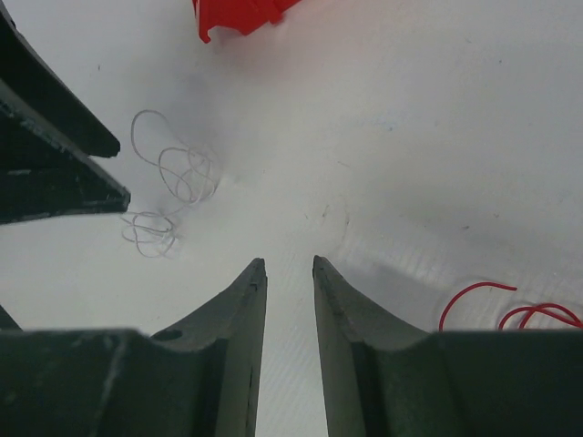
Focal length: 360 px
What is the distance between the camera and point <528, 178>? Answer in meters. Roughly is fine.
0.19
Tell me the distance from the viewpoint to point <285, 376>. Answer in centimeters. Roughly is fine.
23
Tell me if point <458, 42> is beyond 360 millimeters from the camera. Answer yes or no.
No
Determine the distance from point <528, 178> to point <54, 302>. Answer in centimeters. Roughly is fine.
40
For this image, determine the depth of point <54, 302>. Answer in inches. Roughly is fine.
13
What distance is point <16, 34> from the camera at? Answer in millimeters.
184
